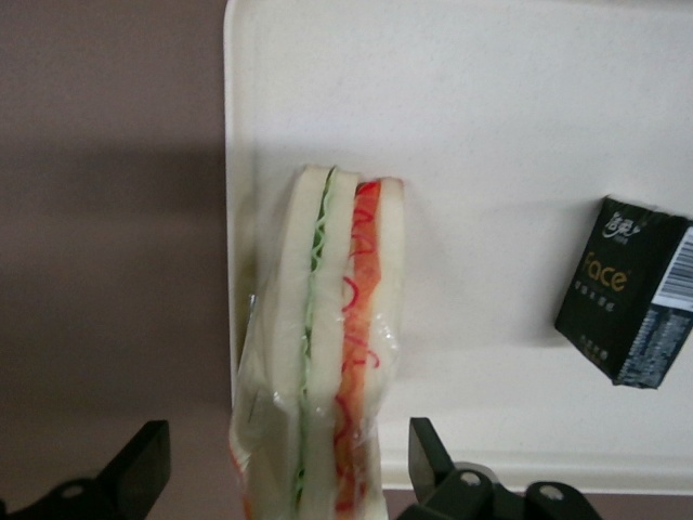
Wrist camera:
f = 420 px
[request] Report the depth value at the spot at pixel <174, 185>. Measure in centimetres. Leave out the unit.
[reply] 20.1
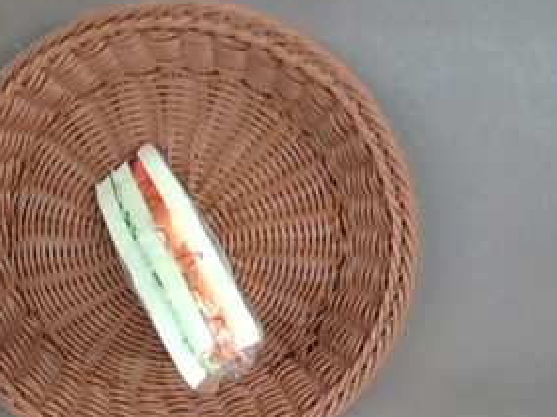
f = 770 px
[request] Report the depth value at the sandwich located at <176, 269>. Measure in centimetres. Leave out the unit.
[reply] 42.1
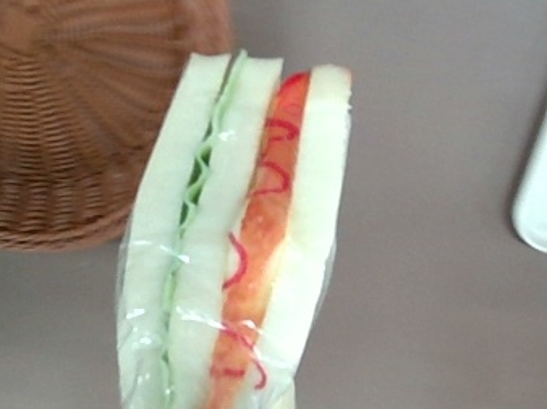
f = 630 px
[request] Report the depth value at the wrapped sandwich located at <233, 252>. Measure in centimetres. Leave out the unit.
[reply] 13.1
